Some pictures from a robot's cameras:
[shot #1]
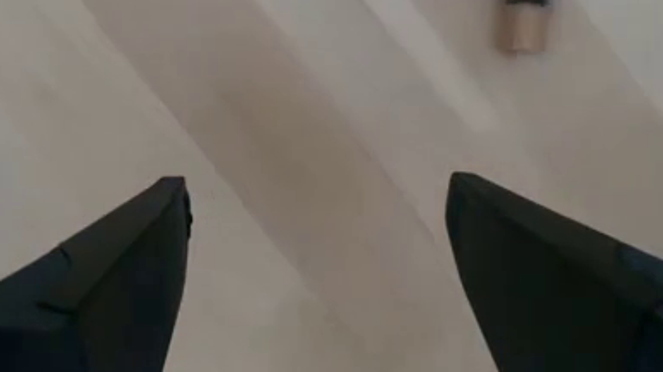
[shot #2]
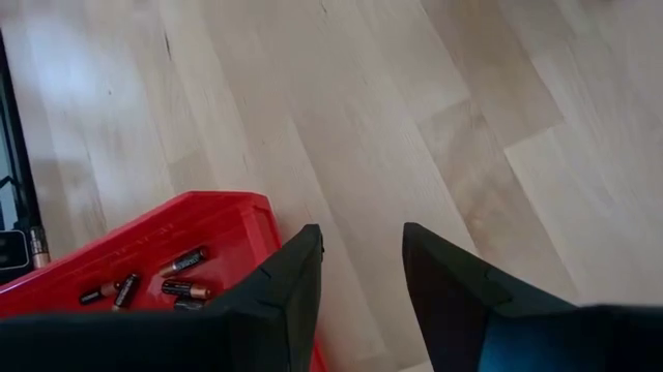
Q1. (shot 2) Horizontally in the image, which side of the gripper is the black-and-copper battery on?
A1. Left.

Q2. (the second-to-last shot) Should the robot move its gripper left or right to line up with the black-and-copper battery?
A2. Right.

